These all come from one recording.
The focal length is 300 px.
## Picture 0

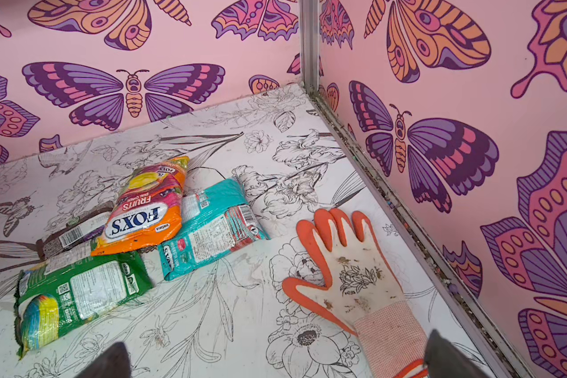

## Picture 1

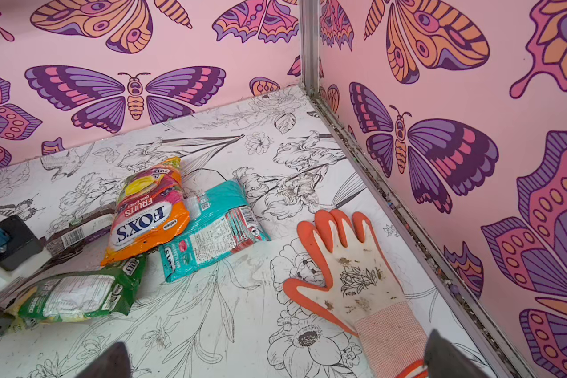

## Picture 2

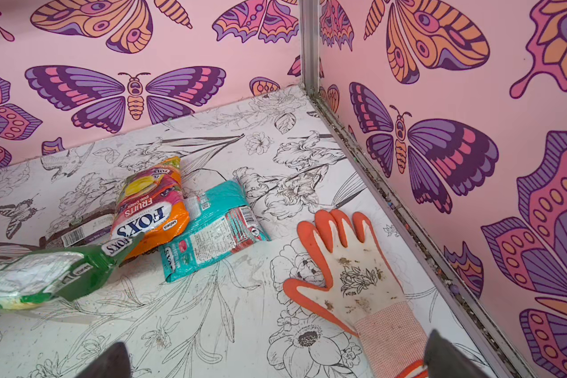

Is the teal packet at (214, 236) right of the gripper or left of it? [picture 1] Left
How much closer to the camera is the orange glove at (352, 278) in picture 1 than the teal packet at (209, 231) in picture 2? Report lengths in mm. 65 millimeters
